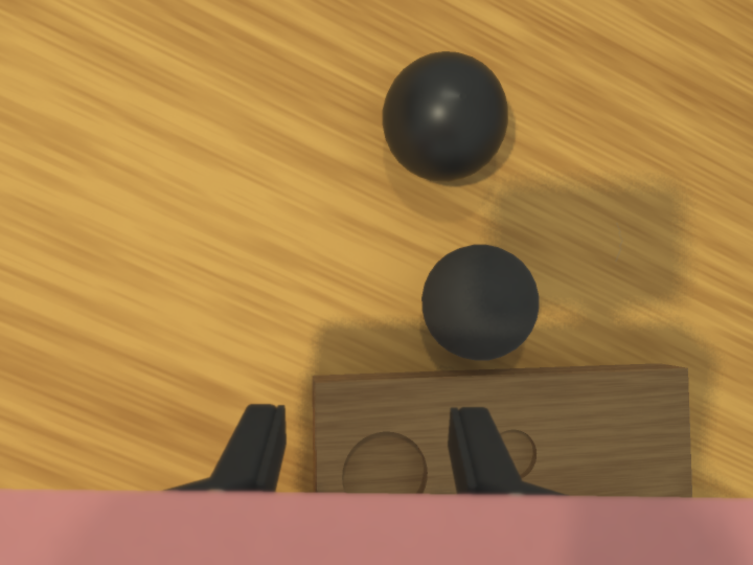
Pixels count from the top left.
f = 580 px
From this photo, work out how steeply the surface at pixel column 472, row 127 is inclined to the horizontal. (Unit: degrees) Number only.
24

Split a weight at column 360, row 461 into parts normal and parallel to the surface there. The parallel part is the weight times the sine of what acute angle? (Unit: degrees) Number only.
0

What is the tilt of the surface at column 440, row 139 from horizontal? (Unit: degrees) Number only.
38

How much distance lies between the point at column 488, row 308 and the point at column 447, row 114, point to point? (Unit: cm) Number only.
6

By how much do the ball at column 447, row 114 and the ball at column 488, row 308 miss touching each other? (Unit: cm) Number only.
2

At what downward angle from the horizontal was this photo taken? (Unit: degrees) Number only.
81

